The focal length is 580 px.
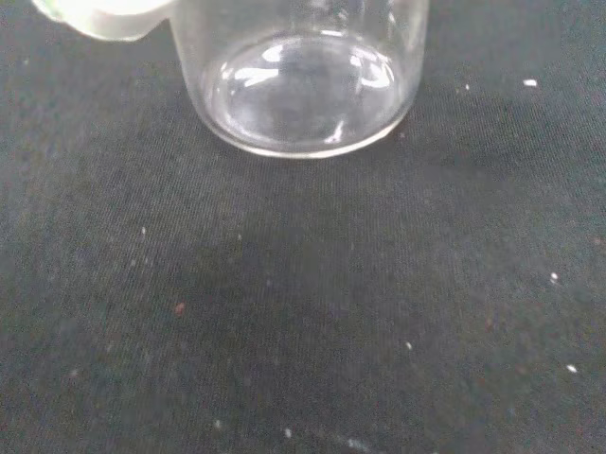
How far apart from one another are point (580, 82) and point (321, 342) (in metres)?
0.112

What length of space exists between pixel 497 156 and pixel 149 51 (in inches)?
4.42

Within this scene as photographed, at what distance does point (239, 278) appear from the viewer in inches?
4.91

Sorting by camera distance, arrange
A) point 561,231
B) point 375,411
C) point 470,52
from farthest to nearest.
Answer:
point 470,52 → point 561,231 → point 375,411

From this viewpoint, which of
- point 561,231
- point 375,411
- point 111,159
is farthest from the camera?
point 111,159

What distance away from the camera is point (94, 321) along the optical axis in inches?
4.67

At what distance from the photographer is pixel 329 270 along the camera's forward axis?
125 mm

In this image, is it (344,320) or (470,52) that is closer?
(344,320)

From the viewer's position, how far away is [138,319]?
0.390ft

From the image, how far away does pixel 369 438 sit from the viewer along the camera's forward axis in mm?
101

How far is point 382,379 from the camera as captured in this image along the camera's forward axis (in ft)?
0.354

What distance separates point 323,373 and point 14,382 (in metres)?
0.058

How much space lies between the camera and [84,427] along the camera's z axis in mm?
104

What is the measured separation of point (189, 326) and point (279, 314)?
0.018 meters

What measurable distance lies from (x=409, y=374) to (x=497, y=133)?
0.075 m

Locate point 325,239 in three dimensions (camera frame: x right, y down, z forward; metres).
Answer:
(0.004, 0.003, 0.131)

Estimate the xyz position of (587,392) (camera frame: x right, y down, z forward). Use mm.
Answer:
(51, 30, 105)

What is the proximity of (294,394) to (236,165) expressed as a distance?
0.065 m

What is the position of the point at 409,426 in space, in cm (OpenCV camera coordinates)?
(1.8, 3.5, 10.2)

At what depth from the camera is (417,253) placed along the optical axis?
0.128m

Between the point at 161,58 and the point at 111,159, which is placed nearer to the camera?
the point at 111,159

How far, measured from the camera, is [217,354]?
0.113 m
